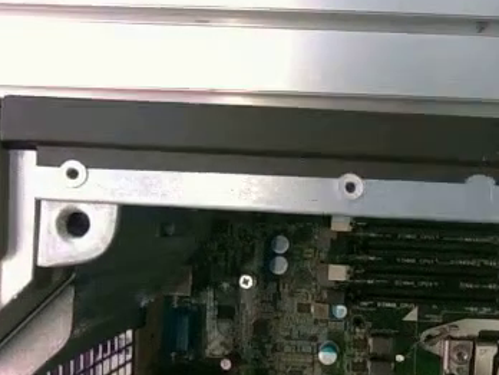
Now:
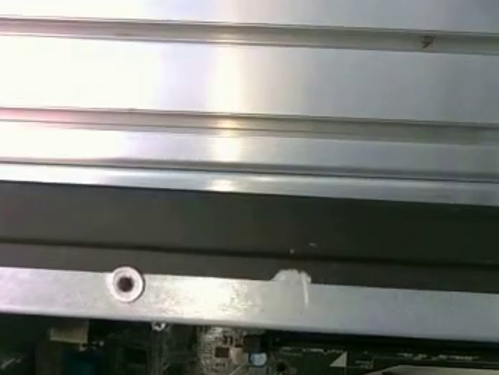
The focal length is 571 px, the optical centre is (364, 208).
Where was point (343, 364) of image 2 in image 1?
[414, 318]
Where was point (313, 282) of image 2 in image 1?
[497, 184]
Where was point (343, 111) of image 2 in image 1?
[406, 90]
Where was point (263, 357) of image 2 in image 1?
[344, 310]
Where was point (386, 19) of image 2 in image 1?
[446, 6]
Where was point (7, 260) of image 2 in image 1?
[256, 169]
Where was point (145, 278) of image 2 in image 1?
[365, 182]
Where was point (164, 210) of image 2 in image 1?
[382, 129]
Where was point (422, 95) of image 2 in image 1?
[479, 75]
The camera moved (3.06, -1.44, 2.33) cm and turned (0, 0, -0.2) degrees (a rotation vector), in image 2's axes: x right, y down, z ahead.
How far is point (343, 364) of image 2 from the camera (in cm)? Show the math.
Match in image 1: (414, 318)
Lens distortion: small
Without the rotation = (414, 318) rotated by (0, 0, 0.2) degrees = (414, 318)
Shift in x = 414 - 343 = 71 px
Pixels from centre = 414 - 364 = 50 px
Depth = (focal length * move right - pixels from centre * move ahead) / shift = (571 * 3.06 - 50 * 2.33) / 71 = (1747.26 - 116.5) / 71 = 1630.76 / 71 = 23.0 cm
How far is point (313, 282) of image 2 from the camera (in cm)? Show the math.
Match in image 1: (497, 184)
Lens distortion: small
Without the rotation = (497, 184) rotated by (0, 0, 0.2) degrees = (497, 184)
Shift in x = 497 - 313 = 184 px
Pixels from centre = 497 - 364 = 133 px
Depth = (focal length * move right - pixels from centre * move ahead) / shift = (571 * 3.06 - 133 * 2.33) / 184 = (1747.26 - 309.89) / 184 = 1437.37 / 184 = 7.8 cm
